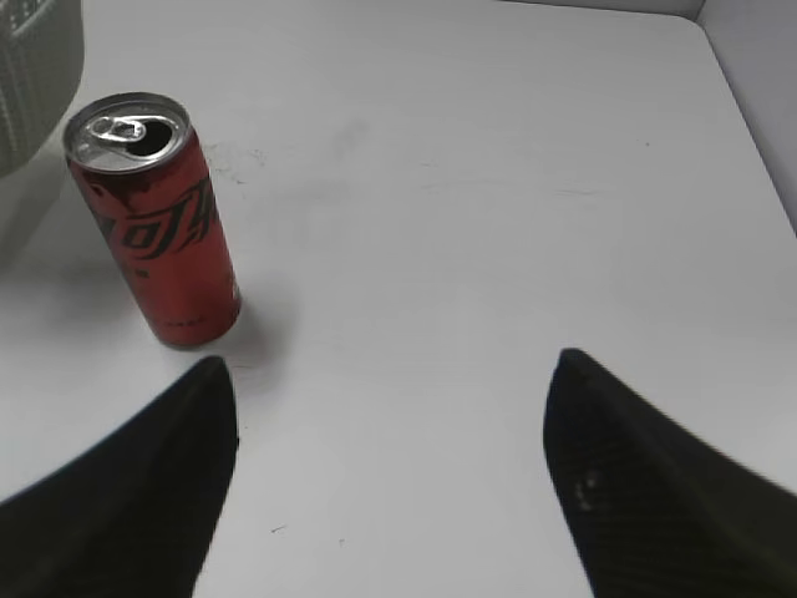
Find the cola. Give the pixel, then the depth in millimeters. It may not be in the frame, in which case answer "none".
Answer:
(156, 224), 280 mm
